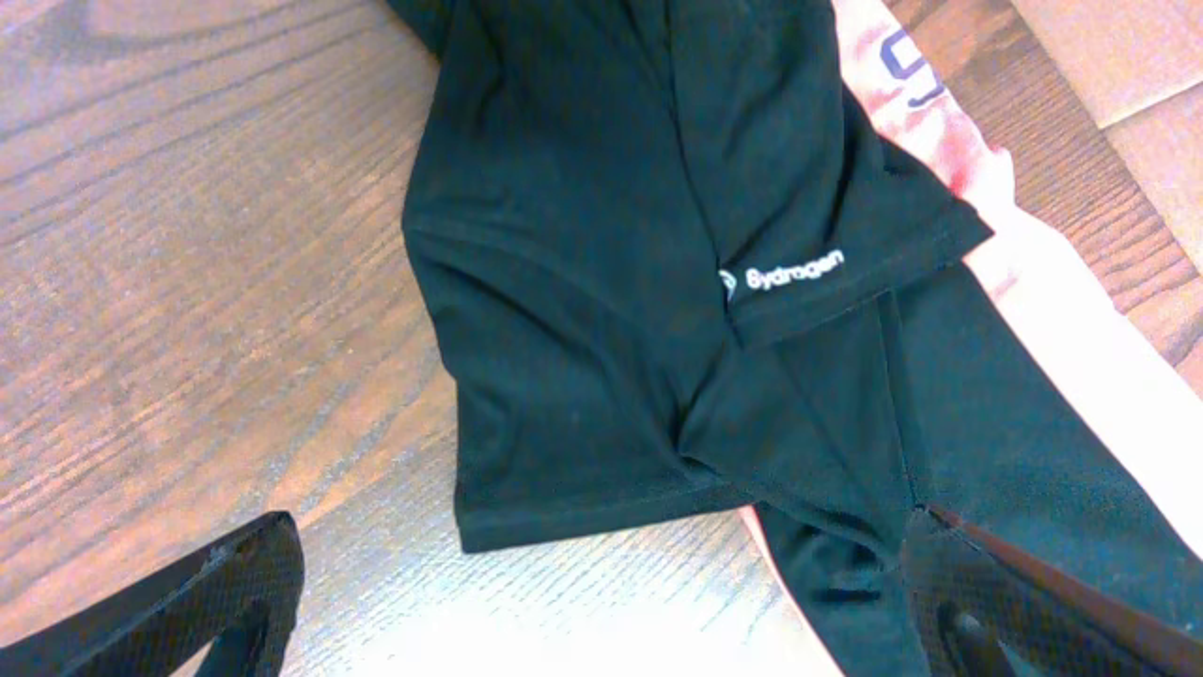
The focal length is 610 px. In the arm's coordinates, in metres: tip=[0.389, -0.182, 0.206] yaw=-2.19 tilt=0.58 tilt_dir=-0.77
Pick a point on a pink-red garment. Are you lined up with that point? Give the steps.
Pink-red garment: pixel (1124, 392)
Where the gripper would land: (555, 466)
Gap right in the image: about 0.313 m
Gap up in the image: about 0.040 m
Image right, in the arm's axes = (cos(yaw), sin(yaw)) = (cos(-2.19), sin(-2.19)) = (-0.580, -0.814)
Image up, in the arm's axes = (-sin(yaw), cos(yaw)) = (0.814, -0.580)
Move = gap right * image right + gap up * image up = 0.313 * (-0.580, -0.814) + 0.040 * (0.814, -0.580) = (-0.149, -0.278) m
New position = tip + move = (0.389, -0.182) + (-0.149, -0.278) = (0.240, -0.460) m
Length of the move = sqrt((-0.149)^2 + (-0.278)^2) = 0.315 m
Lined up (within 0.02 m)? 0.315 >= 0.02, so no
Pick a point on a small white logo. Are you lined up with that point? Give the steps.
Small white logo: pixel (762, 281)
Where the gripper would land: (555, 466)
Gap right in the image: about 0.099 m
Gap up in the image: about 0.092 m
Image right, in the arm's axes = (cos(yaw), sin(yaw)) = (cos(-2.19), sin(-2.19)) = (-0.580, -0.814)
Image up, in the arm's axes = (-sin(yaw), cos(yaw)) = (0.814, -0.580)
Move = gap right * image right + gap up * image up = 0.099 * (-0.580, -0.814) + 0.092 * (0.814, -0.580) = (0.017, -0.134) m
New position = tip + move = (0.389, -0.182) + (0.017, -0.134) = (0.406, -0.316) m
Length of the move = sqrt(0.017^2 + (-0.134)^2) = 0.135 m
Lined up (within 0.02 m)? 0.135 >= 0.02, so no
